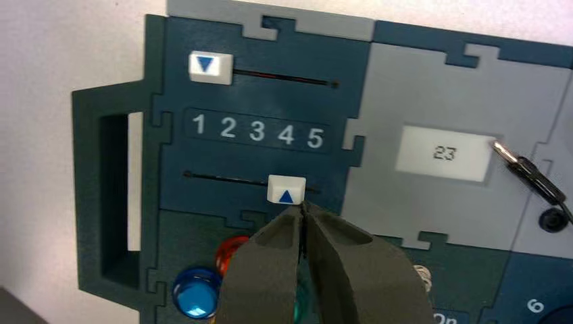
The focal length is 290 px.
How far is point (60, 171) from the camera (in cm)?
24.7
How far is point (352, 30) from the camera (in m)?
0.138
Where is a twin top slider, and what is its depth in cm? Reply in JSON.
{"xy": [211, 67], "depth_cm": 12.7}
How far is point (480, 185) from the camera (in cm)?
15.4
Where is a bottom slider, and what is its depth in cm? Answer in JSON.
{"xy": [287, 188], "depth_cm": 13.9}
